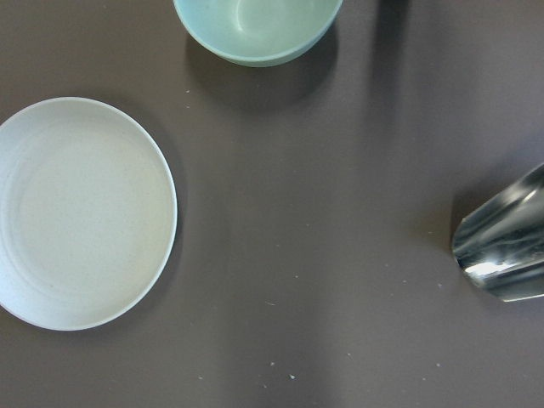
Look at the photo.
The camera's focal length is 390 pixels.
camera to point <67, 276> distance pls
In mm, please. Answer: approximately 361 mm
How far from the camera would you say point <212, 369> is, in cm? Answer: approximately 34.1 cm
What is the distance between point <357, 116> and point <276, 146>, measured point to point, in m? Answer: approximately 0.073 m
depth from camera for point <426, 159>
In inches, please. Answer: approximately 12.8 in
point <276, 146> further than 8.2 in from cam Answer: yes
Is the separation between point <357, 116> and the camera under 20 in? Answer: yes
